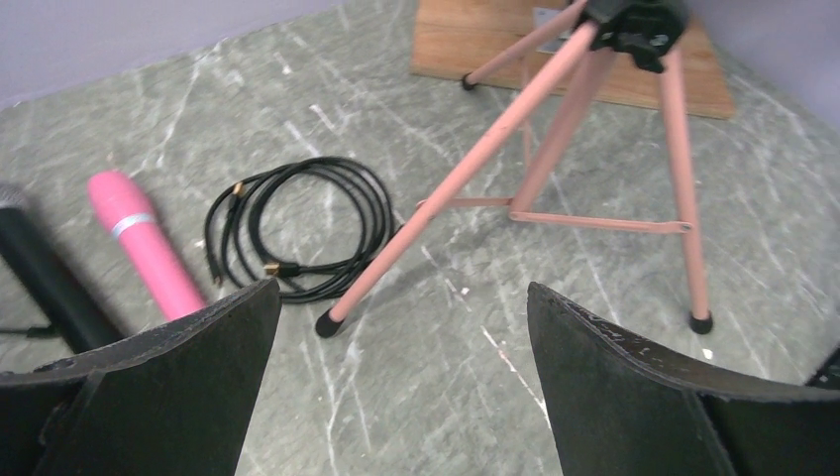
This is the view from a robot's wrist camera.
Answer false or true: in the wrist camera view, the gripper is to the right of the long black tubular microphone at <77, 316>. true
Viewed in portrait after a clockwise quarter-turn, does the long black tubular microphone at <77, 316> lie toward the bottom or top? top
